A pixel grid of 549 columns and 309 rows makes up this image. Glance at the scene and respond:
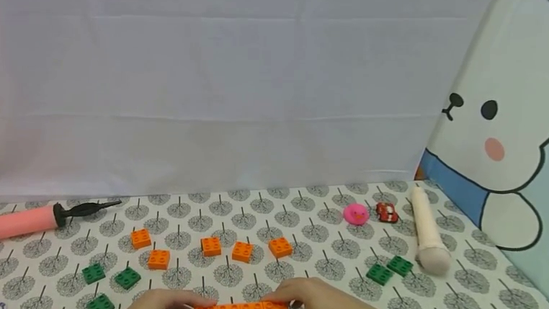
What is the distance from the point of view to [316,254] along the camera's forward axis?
0.63 metres

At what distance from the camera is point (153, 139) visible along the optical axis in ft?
2.15

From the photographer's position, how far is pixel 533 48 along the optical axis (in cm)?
61.9

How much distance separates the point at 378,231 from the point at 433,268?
0.12 m

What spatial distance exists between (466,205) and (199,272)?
0.55 m

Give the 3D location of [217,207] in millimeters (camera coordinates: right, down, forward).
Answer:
(-120, 123, 712)

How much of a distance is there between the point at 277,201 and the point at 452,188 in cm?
36.5

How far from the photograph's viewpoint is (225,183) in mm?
754

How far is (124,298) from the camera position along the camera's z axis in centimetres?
51.2

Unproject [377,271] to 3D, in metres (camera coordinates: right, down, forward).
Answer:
(0.170, 0.219, 0.607)

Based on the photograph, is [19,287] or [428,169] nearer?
[19,287]

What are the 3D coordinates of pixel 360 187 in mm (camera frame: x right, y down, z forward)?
(187, 83, 809)

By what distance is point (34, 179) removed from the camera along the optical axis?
640 millimetres

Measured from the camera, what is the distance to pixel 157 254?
0.57m

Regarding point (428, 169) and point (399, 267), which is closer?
point (399, 267)

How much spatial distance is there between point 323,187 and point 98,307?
521 millimetres

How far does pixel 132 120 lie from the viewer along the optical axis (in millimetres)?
619

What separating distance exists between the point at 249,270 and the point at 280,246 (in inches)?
2.85

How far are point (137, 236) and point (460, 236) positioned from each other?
603 mm

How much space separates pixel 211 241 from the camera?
2.001 feet
